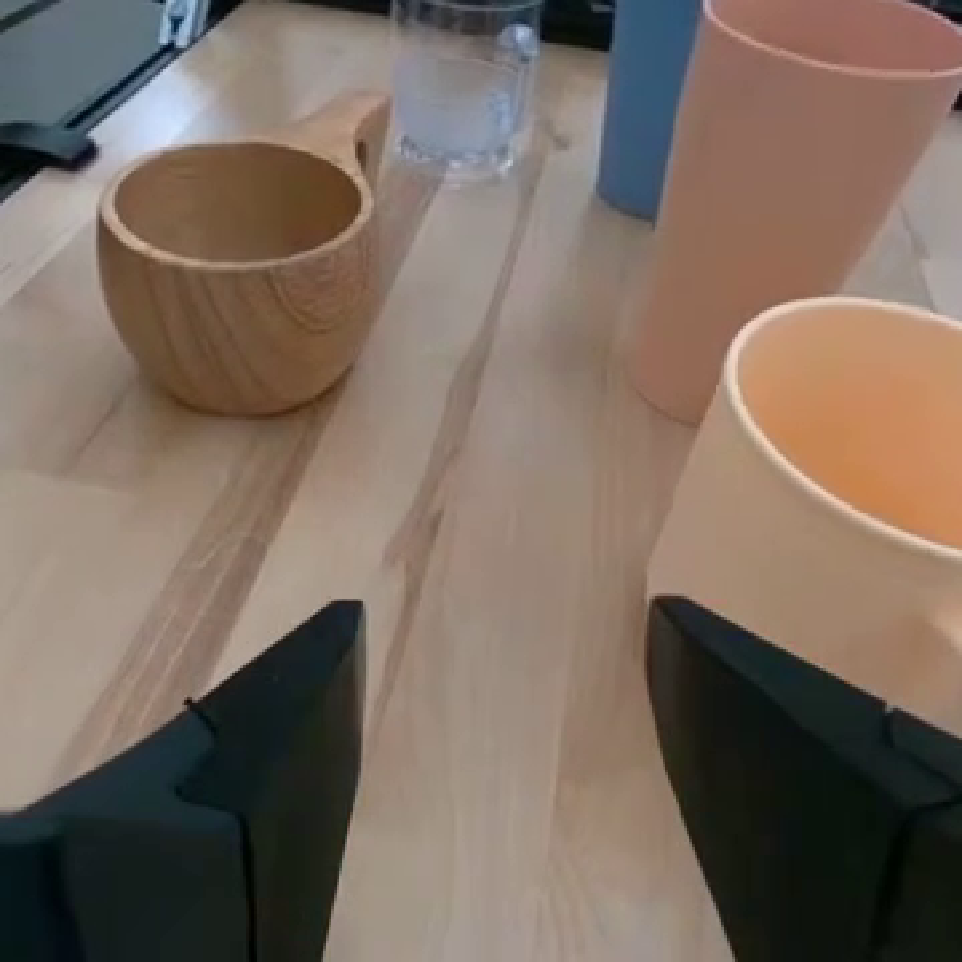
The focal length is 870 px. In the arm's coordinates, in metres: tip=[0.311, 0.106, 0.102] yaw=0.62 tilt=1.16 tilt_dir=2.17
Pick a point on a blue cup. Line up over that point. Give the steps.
Blue cup: pixel (626, 148)
Going straight down, the gripper lands at: (444, 939)
Gap right in the picture ≈ 0.090 m
Gap up in the picture ≈ 0.335 m
Picture right, in the arm's axes = (cos(yaw), sin(yaw)) = (cos(0.62), sin(0.62)) = (0.814, 0.581)
Picture up, in the arm's axes = (-sin(yaw), cos(yaw)) = (-0.581, 0.814)
Move = gap right × picture right + gap up × picture up = 0.090 × (0.814, 0.581) + 0.335 × (-0.581, 0.814) = (-0.121, 0.325) m
Goal = tip + move = (0.311, 0.106) + (-0.121, 0.325) = (0.190, 0.431) m
Length of the move = √((-0.121)² + 0.325²) = 0.347 m
Lined up to begin with (within 0.02 m)? 0.347 ≥ 0.02, so no
